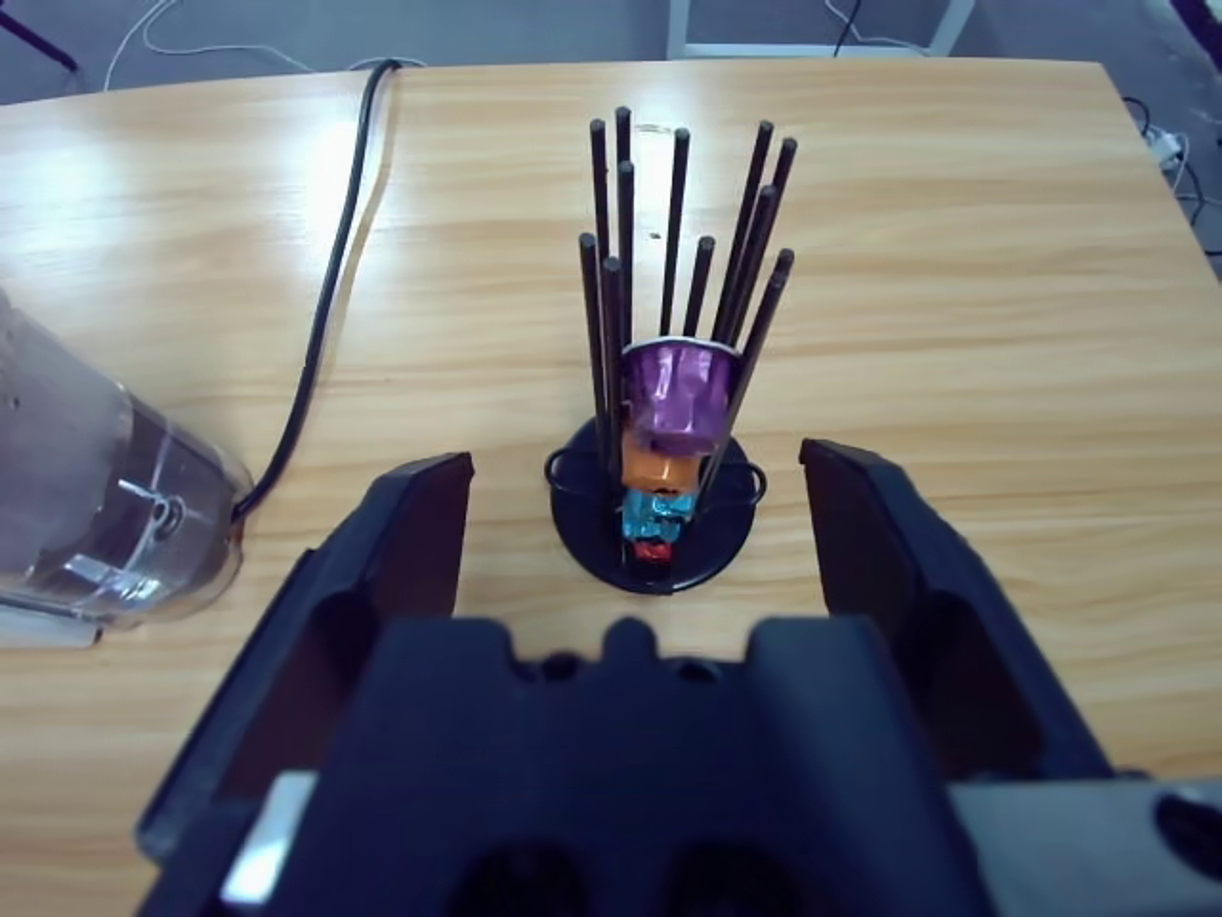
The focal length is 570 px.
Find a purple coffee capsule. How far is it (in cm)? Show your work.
Pixel: (676, 377)
Opposite edges: (664, 453), (683, 338)
Span in pixels = sqrt((683 - 664)^2 + (453 - 338)^2) = 117 px
Actual span ≈ 3.1 cm
Distance = focal length * actual span / span in pixels = 570 * 3.1 / 117 = 15.1 cm
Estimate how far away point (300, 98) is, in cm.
42.1
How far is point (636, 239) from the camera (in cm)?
37.7
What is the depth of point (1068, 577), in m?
0.301
